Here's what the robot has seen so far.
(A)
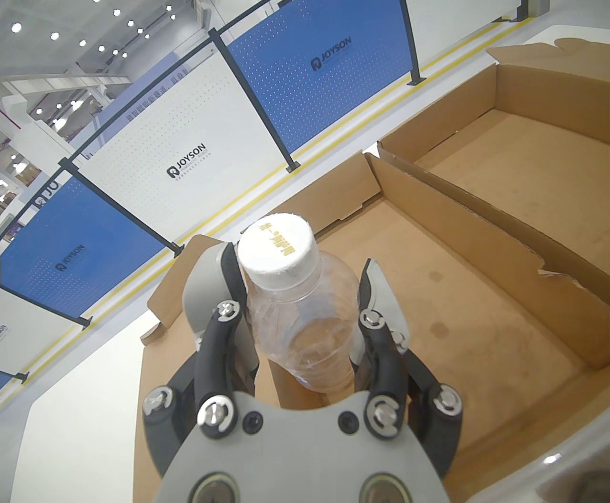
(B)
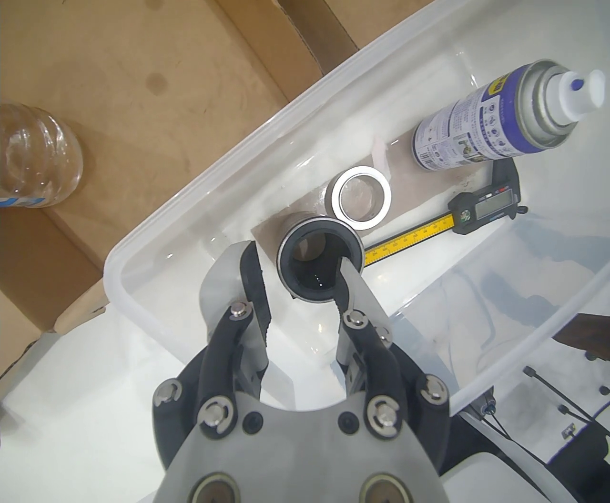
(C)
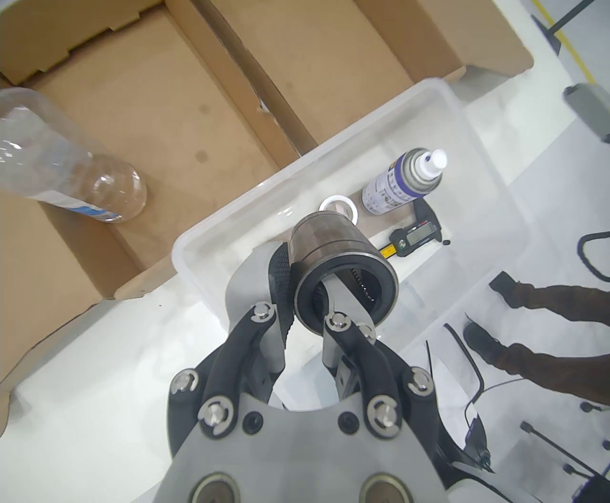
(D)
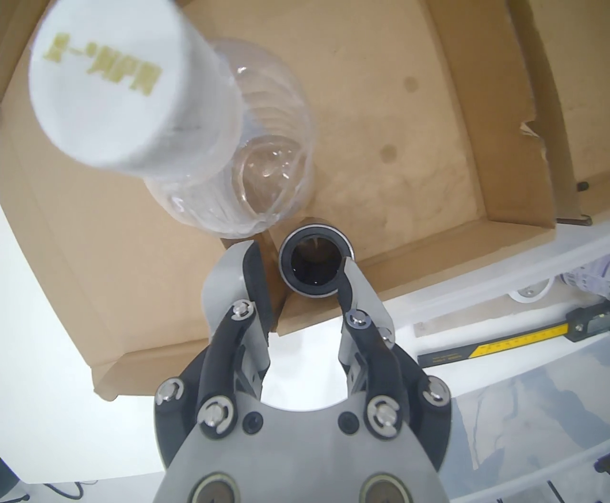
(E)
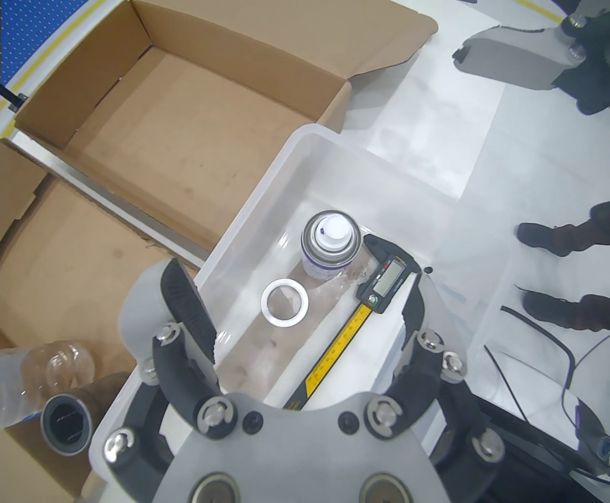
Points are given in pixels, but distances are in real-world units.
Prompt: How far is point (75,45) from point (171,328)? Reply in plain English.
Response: My estimate is 390 millimeters.

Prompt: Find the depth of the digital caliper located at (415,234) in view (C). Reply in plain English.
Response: Its depth is about 289 millimeters.

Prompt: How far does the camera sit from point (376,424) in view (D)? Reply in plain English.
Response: Roughly 56 millimeters.

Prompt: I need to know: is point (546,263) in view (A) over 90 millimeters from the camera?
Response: yes

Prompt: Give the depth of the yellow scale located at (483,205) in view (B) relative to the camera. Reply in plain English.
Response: The depth is 193 millimeters.

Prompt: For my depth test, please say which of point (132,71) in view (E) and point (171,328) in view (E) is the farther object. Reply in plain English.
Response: Point (132,71) in view (E), by depth.

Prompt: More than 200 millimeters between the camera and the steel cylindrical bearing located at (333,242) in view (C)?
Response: no

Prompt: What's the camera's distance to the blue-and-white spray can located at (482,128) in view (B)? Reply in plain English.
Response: Maybe 120 millimeters.

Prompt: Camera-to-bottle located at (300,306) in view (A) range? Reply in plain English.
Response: Roughly 109 millimeters.

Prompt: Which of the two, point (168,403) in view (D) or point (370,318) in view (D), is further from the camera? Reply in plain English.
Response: I think point (370,318) in view (D).

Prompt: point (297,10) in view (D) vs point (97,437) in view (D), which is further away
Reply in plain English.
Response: I think point (97,437) in view (D).

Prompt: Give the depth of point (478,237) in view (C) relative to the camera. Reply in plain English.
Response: 274 millimeters.

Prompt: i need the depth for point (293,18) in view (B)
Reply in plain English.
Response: It's 111 millimeters away.

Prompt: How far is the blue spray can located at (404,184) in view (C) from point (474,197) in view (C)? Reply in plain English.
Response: 111 millimeters or so.

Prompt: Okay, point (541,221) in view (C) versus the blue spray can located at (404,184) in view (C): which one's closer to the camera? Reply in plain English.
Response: That's the blue spray can located at (404,184) in view (C).

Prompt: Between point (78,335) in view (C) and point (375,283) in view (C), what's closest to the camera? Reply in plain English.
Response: It's point (375,283) in view (C).

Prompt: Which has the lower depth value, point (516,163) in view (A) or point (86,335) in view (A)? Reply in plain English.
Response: Point (516,163) in view (A), it seems.

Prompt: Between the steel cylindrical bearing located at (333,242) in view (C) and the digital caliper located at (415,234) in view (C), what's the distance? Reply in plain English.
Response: 217 millimeters

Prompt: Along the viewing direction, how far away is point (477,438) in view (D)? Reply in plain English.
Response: Roughly 229 millimeters from the viewpoint.

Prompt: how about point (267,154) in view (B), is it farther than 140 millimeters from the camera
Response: yes

